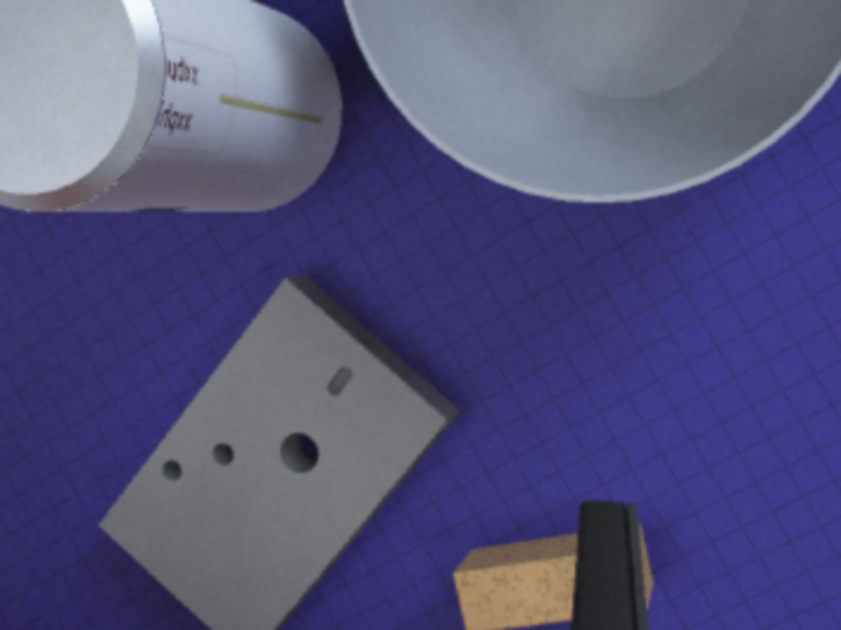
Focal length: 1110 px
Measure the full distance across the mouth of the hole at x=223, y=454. about 8 mm
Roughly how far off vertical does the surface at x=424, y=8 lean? about 28°
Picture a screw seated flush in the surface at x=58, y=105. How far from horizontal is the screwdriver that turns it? about 90°
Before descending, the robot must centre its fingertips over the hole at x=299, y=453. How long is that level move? about 150 mm
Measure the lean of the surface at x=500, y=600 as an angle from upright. about 90°
